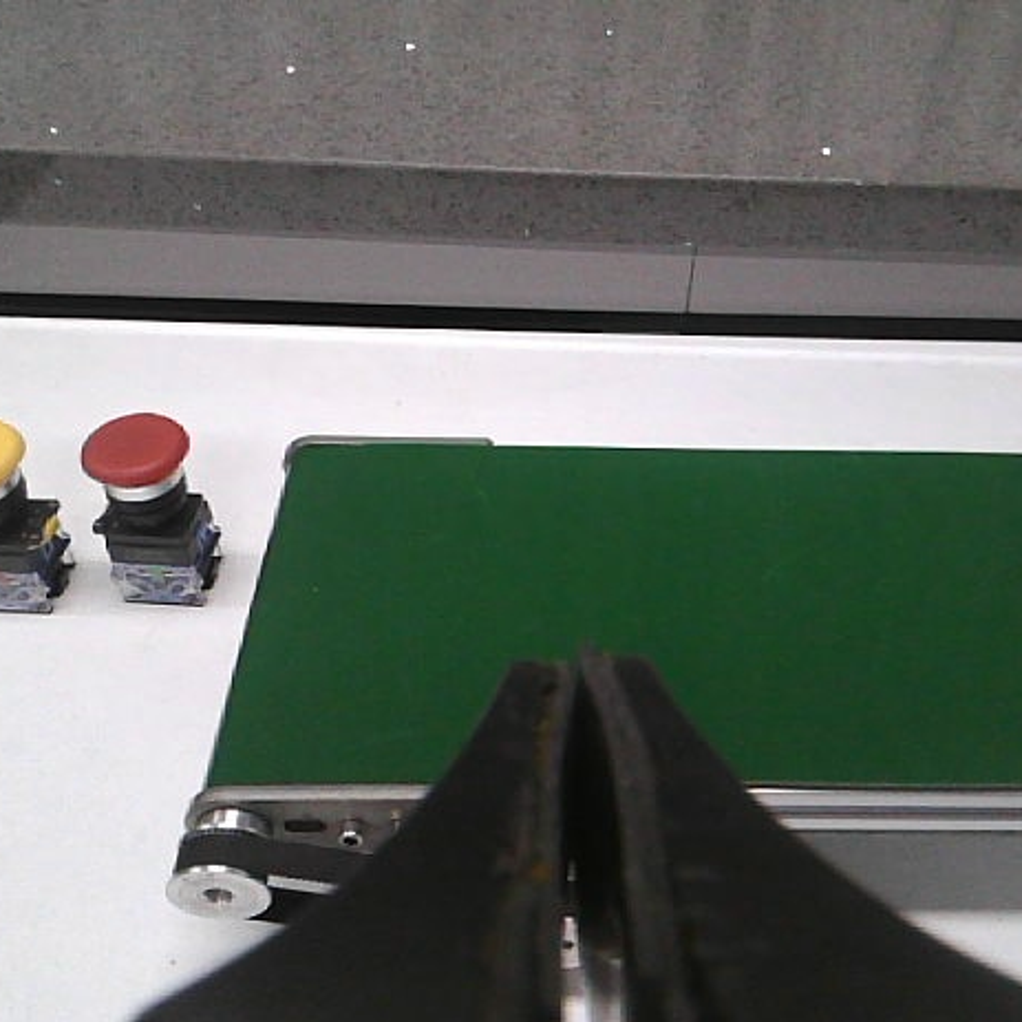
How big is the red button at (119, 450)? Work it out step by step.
True size ≈ 3.7 cm
Opposite edges: (82, 450), (186, 450)
Size in the image = 186 − 82 = 104 px
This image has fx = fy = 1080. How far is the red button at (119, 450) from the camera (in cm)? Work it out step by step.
Distance from the camera = focal length × true size / size in the image = 1080 × 3.7 / 104 = 38.4 cm
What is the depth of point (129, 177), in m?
0.54
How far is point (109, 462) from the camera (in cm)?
39.8
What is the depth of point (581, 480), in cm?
41.1
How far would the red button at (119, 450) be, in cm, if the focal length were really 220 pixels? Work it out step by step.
Distance from the camera = focal length × true size / size in the image = 220 × 3.7 / 104 = 7.8 cm
